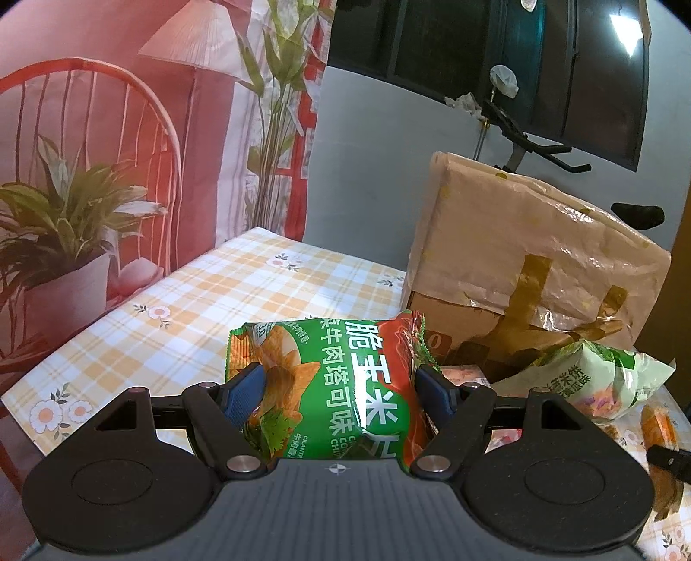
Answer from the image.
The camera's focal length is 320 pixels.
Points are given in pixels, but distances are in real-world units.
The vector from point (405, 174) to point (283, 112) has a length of 89.4 centimetres.
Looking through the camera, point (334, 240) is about 136.2 centimetres away.
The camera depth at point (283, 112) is 64.2 centimetres.
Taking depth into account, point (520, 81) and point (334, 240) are 151.4 centimetres apart.
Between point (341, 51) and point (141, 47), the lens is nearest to point (141, 47).
